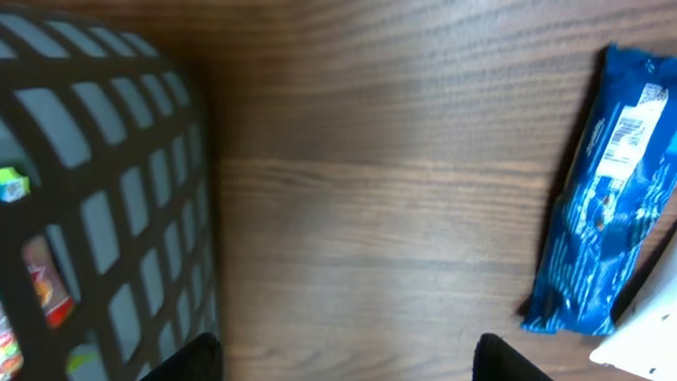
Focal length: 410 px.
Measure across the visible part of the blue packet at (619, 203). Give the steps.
Actual size ≈ 16.6 cm
Edge pixels: (575, 330), (670, 58)
Size in pixels = sqrt((670 - 575)^2 + (330 - 58)^2) = 288 px
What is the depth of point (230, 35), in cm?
23.0
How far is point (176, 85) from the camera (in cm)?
20.4
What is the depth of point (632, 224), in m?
0.23
